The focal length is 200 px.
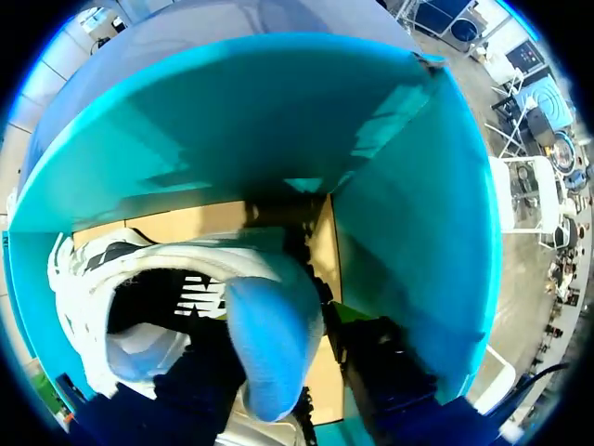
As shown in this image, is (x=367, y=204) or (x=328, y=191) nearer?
(x=367, y=204)

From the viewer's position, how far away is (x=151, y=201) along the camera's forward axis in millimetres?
119

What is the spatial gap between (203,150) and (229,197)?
7.3 centimetres

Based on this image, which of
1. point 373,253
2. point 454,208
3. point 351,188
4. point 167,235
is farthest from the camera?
point 167,235

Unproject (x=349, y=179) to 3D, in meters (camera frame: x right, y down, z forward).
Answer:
(0.035, -0.031, 0.120)

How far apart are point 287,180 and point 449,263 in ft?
0.332

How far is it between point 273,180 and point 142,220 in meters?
0.143

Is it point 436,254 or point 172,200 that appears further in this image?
point 172,200

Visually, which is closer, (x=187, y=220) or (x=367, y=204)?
(x=367, y=204)

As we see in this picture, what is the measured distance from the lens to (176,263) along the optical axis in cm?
7.6

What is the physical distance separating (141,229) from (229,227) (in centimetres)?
9.8

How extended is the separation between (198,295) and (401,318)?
0.118 meters

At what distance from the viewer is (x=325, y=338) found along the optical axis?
6.30 inches

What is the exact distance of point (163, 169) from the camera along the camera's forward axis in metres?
0.080

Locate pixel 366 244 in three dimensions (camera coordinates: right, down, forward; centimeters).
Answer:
(4.0, 1.0, 10.6)

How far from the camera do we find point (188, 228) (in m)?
0.156

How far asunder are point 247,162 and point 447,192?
0.085 metres

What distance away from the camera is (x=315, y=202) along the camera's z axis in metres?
0.162

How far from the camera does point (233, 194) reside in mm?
138

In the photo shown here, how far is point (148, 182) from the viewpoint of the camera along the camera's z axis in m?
0.089

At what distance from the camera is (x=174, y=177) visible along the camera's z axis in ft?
0.305

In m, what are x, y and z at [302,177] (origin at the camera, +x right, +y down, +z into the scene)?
(0.004, -0.031, 0.120)

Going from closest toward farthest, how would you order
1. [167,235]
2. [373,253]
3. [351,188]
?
[373,253], [351,188], [167,235]
